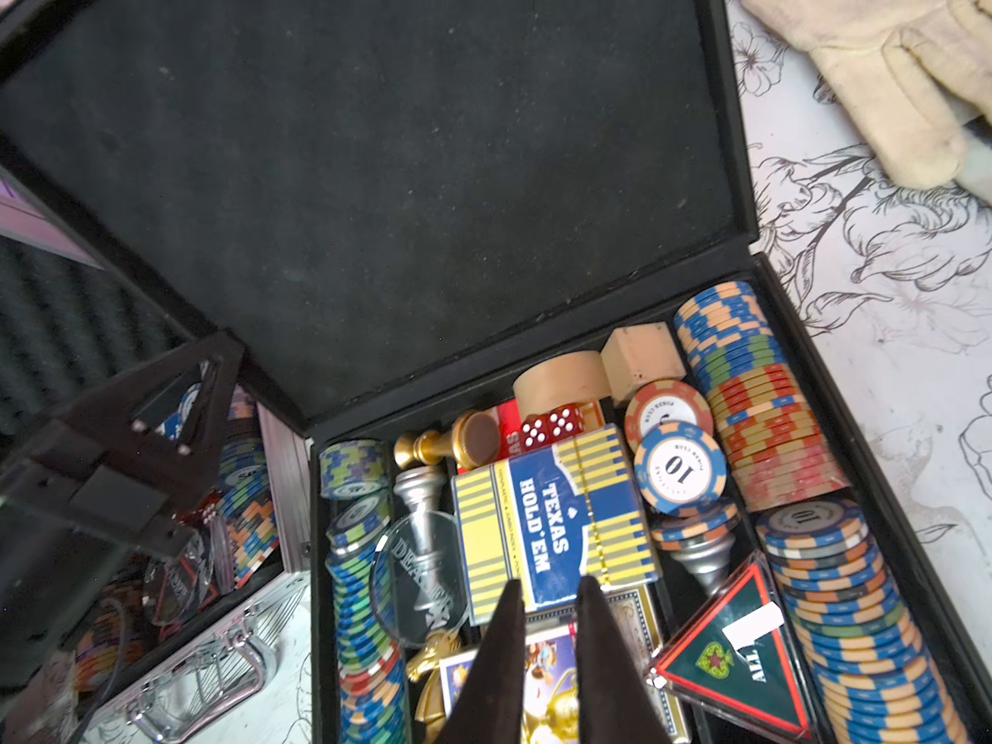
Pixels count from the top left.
finger-to-card box at x=557, y=516 gap: 0.10m
